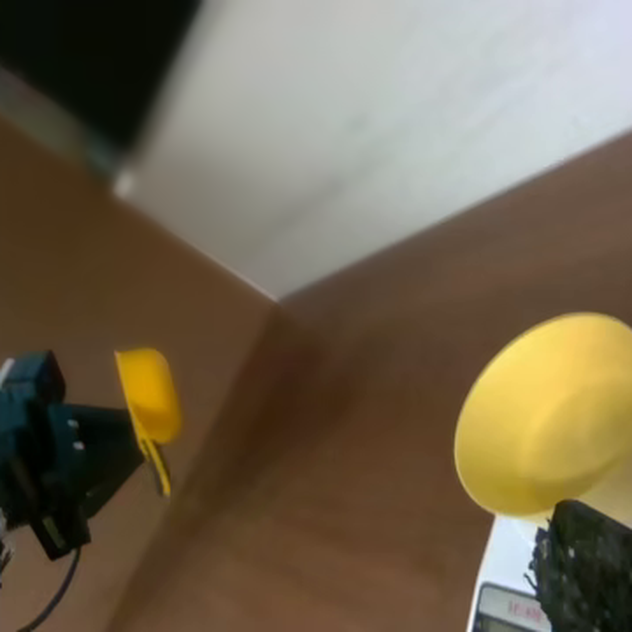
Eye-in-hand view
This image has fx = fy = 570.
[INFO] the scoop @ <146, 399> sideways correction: 81 millimetres to the left
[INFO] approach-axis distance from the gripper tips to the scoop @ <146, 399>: 220 millimetres
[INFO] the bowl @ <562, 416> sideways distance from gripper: 170 millimetres to the right
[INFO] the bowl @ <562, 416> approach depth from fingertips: 215 millimetres
